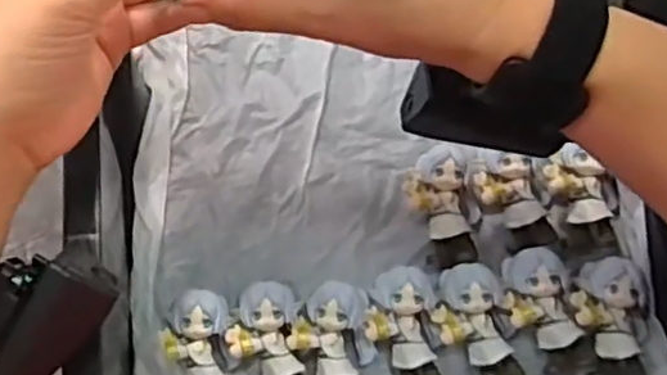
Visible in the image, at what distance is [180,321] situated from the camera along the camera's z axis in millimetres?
369

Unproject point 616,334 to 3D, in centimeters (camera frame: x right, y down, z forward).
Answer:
(13.4, 7.1, 39.6)

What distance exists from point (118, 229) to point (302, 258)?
9.8 centimetres

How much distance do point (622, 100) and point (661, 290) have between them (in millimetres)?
143

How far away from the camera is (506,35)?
0.965 feet

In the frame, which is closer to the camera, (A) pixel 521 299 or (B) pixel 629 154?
(B) pixel 629 154

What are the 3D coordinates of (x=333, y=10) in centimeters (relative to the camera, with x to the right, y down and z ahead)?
(-0.1, -6.4, 28.1)

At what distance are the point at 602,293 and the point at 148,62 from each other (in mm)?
265

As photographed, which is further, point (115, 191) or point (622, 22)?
point (115, 191)

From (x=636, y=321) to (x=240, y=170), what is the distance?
0.215 metres

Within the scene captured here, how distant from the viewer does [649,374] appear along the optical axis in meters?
0.405

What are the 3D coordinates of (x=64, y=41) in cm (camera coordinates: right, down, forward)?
(-8.6, -4.6, 23.6)

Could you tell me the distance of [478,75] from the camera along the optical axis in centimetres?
30.6

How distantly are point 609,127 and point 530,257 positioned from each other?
0.346 feet

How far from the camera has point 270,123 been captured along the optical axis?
42.2 centimetres

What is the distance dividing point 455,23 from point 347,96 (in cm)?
15.2

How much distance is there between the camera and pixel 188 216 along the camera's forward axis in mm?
404

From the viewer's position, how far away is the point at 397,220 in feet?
1.375

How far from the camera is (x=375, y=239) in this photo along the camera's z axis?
16.39 inches

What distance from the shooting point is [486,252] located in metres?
0.425
